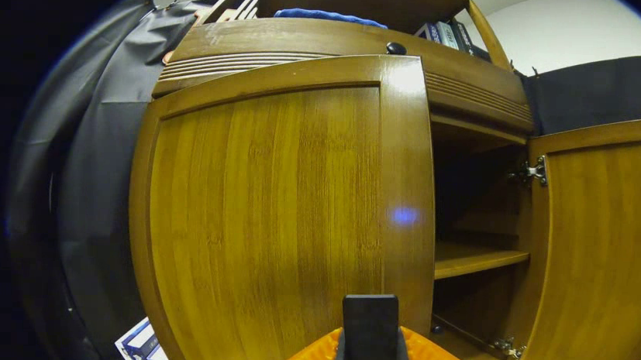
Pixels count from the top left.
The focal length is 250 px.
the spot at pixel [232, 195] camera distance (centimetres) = 17.1
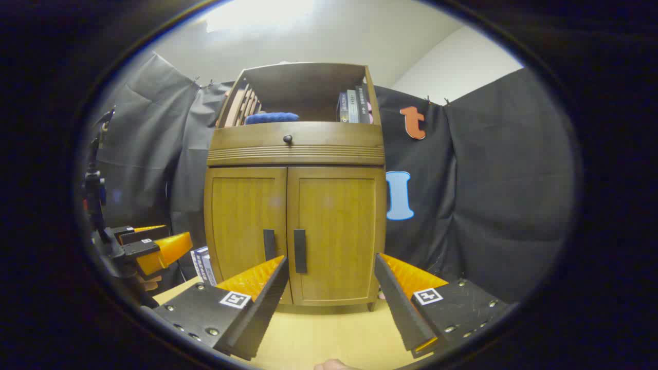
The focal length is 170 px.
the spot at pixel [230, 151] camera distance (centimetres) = 45.4
